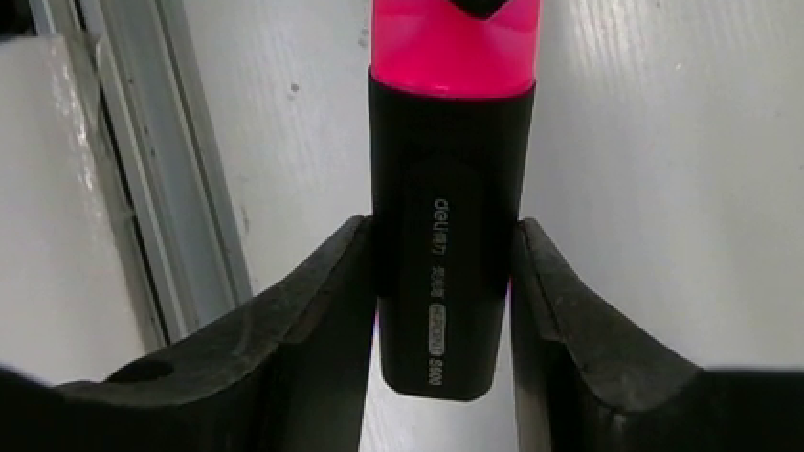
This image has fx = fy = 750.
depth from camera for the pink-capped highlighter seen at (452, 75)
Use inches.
4.8 in.
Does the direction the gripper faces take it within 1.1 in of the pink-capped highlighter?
No.
